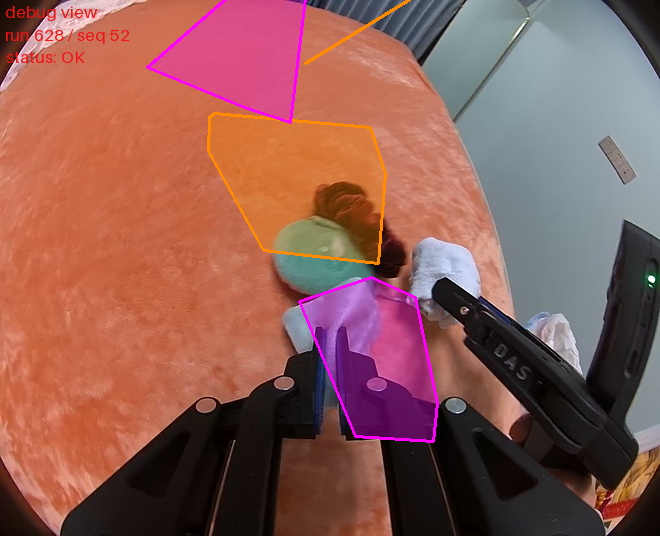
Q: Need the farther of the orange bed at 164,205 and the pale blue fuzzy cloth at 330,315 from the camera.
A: the orange bed
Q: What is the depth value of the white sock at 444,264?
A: 18.0 cm
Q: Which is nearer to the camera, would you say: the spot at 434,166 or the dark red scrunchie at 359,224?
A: the dark red scrunchie at 359,224
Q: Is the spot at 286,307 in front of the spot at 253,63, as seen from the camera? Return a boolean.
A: true
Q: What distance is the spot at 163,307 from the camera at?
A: 13.8 cm
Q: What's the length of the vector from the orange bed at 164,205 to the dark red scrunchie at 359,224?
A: 14.9 cm
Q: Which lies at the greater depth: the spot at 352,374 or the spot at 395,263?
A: the spot at 395,263
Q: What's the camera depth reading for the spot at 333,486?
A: 12.8 cm
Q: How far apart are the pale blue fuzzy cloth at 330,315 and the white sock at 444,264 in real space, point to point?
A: 10.4 cm
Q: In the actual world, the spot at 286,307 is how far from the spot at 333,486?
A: 13.6 cm
